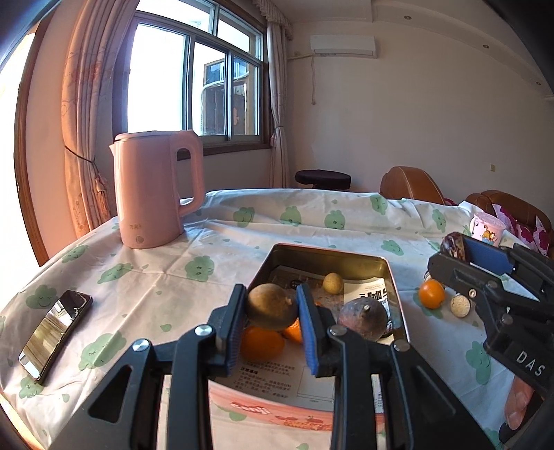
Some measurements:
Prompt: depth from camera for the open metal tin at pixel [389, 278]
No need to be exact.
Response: approx. 0.2 m

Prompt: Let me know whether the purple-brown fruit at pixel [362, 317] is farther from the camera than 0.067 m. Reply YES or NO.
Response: YES

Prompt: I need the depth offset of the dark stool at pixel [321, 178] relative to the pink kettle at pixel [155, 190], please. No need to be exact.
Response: approx. 1.6 m

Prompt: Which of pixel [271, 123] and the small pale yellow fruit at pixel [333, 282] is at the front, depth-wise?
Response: the small pale yellow fruit at pixel [333, 282]

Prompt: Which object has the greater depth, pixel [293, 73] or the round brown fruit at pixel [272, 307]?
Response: pixel [293, 73]

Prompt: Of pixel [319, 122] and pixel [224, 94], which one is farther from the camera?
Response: pixel [319, 122]

